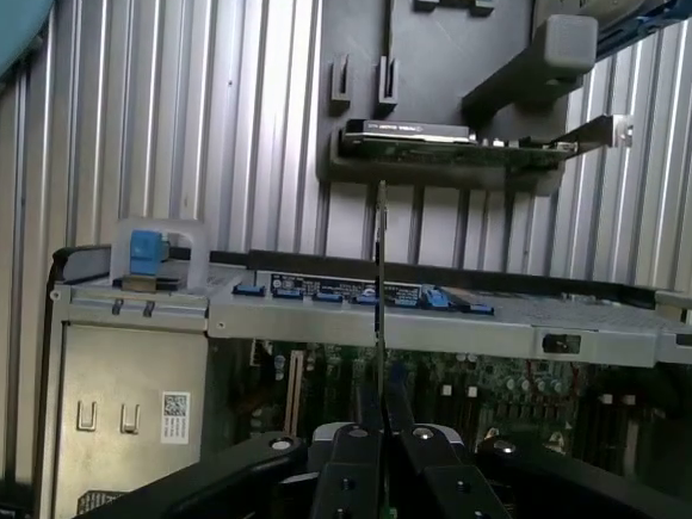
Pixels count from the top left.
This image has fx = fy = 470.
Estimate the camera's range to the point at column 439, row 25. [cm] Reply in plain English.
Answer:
As far as I can tell, the point at column 439, row 25 is 37.8cm from the camera.
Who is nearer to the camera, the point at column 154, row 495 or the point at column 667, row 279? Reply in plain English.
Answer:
When the point at column 154, row 495 and the point at column 667, row 279 are compared by distance to the camera, the closer is the point at column 154, row 495.
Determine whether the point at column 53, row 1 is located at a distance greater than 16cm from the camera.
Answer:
yes
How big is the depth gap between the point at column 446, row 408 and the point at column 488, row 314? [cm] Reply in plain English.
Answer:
The range offset of the point at column 446, row 408 beyond the point at column 488, row 314 is 13.0cm.
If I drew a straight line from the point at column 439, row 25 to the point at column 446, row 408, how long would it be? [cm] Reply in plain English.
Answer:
A straight line from the point at column 439, row 25 to the point at column 446, row 408 would be 31.0cm long.
